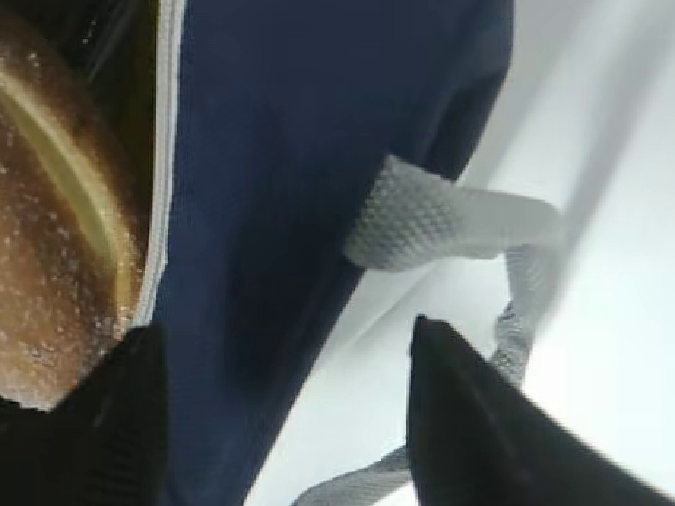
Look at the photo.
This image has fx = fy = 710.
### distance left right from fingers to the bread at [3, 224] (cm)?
left: 5.6

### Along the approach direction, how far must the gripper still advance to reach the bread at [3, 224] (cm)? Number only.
3.5

